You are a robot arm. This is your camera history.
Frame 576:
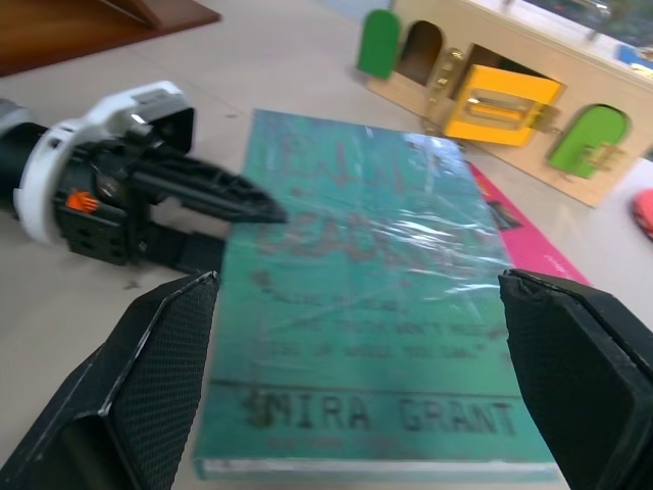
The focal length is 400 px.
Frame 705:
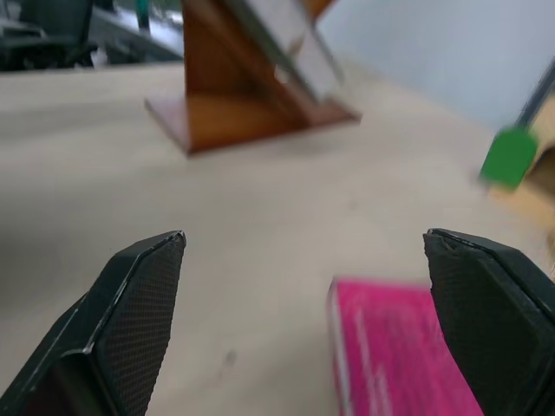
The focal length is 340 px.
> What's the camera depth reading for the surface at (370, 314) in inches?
Roughly 9.0 in.
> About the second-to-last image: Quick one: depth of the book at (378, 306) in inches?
Its depth is about 7.0 in.
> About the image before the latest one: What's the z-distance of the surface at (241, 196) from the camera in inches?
The depth is 7.8 in.
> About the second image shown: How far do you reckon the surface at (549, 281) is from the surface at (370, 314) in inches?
Straight line: 6.9 in.
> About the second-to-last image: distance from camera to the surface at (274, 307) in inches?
The surface at (274, 307) sits about 6.6 in away.
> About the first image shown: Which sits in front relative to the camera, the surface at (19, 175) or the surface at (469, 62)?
It's the surface at (19, 175).
